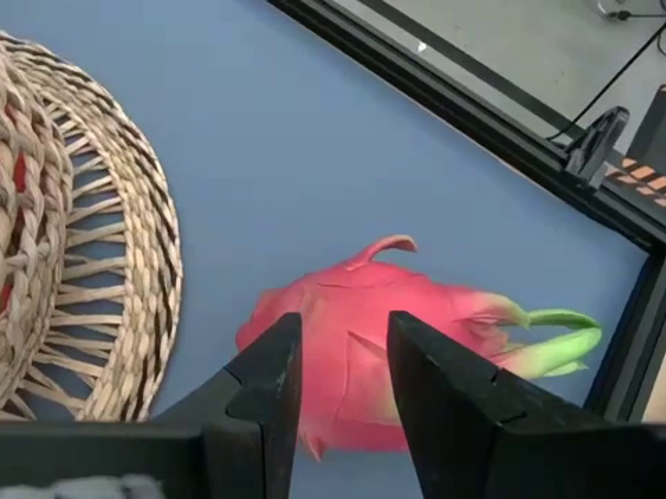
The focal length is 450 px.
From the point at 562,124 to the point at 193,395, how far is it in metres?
1.759

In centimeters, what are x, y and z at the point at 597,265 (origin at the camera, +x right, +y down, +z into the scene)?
(18.0, 1.1, 31.9)

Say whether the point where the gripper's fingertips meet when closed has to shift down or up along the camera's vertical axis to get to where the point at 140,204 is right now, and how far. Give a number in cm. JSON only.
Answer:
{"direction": "up", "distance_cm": 4.7}

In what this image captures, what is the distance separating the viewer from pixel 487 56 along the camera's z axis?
1.638 m

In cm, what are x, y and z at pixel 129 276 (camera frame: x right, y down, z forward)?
(-11.6, 1.5, 24.7)

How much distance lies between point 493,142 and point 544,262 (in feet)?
0.308

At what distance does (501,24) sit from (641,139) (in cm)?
64.2

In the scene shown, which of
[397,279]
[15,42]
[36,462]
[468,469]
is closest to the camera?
[36,462]

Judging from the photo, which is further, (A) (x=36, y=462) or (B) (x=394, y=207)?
(B) (x=394, y=207)

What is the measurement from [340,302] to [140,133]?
184 millimetres

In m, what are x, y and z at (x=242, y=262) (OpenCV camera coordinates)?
(-0.055, 0.008, 0.268)

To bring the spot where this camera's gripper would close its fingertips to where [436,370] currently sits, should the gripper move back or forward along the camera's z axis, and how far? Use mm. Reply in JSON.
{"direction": "back", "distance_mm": 33}

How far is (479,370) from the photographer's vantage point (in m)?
0.075

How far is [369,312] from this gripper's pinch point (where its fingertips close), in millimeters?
80

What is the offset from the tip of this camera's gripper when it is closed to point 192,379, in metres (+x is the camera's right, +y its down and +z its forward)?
(-0.079, 0.051, 0.127)

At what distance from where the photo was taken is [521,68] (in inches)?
64.73

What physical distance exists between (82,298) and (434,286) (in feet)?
0.615

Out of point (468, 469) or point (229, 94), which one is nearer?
point (468, 469)

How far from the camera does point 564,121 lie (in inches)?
62.11

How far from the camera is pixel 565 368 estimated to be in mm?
254

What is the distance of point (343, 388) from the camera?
0.572 feet

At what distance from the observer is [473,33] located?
1.671 meters

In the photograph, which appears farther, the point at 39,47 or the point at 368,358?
the point at 39,47

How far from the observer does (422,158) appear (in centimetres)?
32.7

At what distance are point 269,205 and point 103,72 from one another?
15.5 cm

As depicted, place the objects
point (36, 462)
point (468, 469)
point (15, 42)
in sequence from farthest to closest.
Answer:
point (15, 42), point (468, 469), point (36, 462)

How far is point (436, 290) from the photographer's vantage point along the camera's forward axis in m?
0.204
